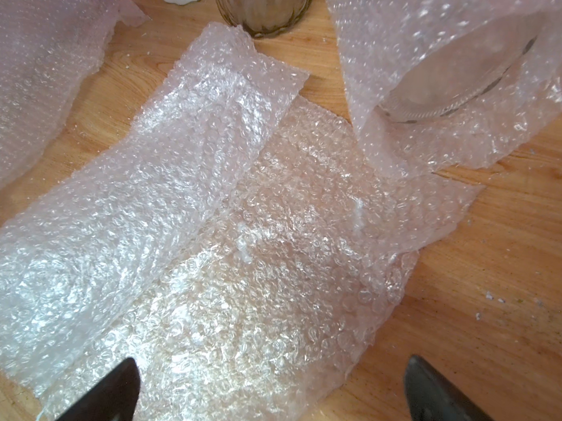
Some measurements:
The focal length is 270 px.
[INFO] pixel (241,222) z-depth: 8.6in
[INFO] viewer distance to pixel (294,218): 8.3in
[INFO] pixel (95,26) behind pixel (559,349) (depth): 6.9in
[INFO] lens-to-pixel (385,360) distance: 6.7in
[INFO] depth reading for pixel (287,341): 7.2in
